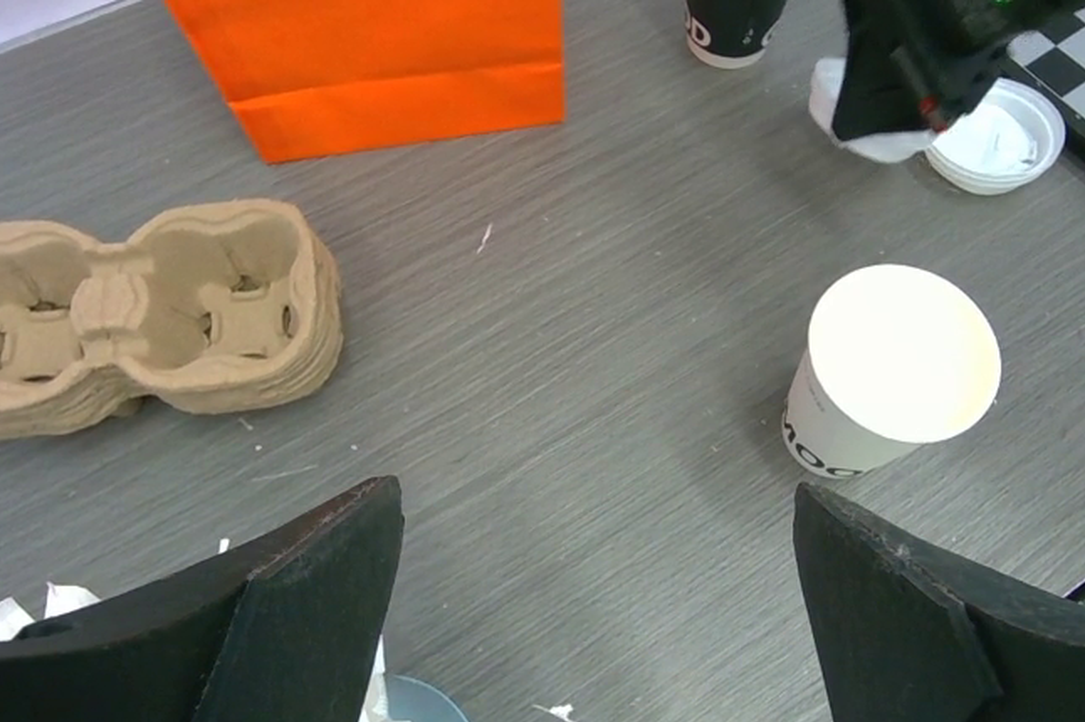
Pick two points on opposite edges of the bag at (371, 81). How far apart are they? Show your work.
True size ≈ 21.2 cm
Endpoints: (215, 81), (563, 81)
Size in pixels = 563 - 215 = 348 px
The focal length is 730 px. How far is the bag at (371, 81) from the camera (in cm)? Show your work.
Depth = focal length · true size / size in pixels = 730 · 21.2 / 348 = 44.5 cm
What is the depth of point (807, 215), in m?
0.488
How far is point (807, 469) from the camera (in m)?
0.421
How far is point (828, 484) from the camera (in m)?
0.420
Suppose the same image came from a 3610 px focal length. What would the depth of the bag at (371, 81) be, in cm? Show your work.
Depth = focal length · true size / size in pixels = 3610 · 21.2 / 348 = 219.9 cm
